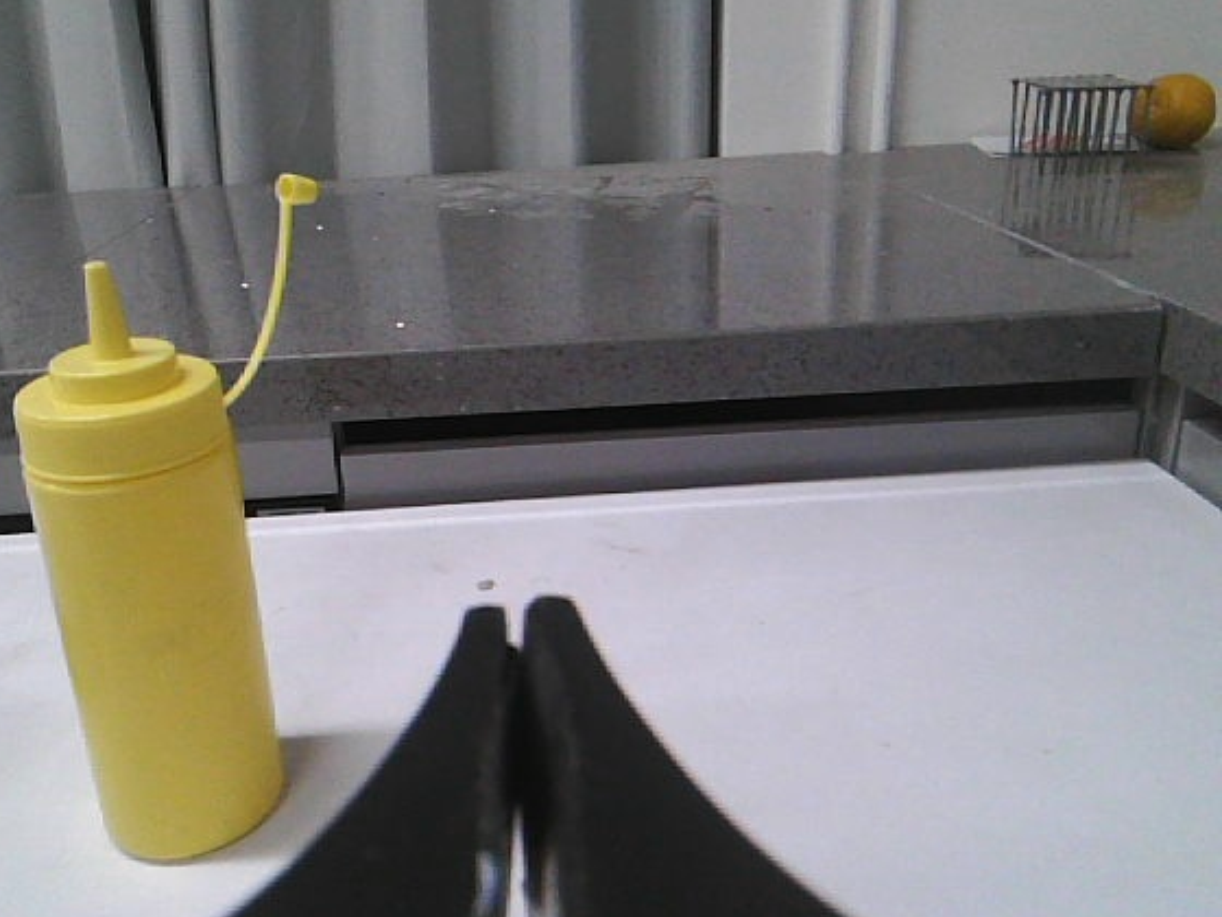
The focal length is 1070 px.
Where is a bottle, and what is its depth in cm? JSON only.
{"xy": [134, 481], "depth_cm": 31.9}
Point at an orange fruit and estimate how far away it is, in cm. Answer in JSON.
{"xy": [1170, 114], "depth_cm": 101.4}
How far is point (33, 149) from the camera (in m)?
1.186
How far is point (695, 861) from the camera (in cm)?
6.9
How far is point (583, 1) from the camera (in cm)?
112.1
